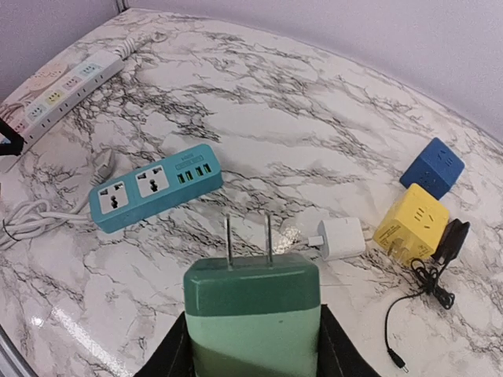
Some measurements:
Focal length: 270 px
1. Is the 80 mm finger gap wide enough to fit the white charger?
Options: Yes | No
Yes
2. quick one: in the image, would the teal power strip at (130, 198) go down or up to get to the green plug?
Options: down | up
down
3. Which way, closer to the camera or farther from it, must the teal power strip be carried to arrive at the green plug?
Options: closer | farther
closer
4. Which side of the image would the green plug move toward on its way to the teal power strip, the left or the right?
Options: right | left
left
